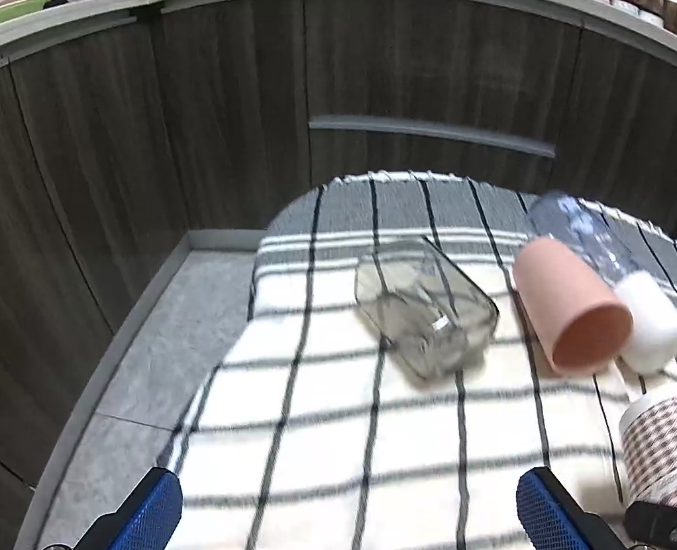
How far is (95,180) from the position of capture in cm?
73.6

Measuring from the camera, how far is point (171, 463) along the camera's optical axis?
8.65 inches

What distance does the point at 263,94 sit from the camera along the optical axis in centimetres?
90.2

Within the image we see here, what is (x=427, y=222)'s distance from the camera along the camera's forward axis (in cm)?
43.8

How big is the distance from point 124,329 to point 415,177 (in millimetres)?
756

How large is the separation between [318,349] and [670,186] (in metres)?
1.07

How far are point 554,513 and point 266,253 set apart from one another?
1.140 feet

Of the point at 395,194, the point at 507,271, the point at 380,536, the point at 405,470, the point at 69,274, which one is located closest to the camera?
the point at 380,536

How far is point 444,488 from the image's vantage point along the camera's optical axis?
207 mm

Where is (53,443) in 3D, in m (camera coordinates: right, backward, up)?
(-0.569, -0.606, -0.298)

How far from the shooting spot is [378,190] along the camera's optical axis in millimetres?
497

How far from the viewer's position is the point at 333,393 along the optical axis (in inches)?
10.33

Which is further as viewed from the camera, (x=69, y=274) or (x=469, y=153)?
(x=469, y=153)

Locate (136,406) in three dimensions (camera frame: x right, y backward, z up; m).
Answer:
(-0.461, -0.804, -0.276)

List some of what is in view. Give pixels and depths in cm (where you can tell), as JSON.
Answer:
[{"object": "pink cup", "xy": [572, 315], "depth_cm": 23.8}, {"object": "plastic bottle", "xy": [611, 276], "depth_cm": 28.6}, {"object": "clear glass container", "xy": [422, 315]}]

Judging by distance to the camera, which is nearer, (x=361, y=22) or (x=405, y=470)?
(x=405, y=470)

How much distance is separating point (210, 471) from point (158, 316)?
91.0 centimetres

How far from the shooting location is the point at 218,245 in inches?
47.84
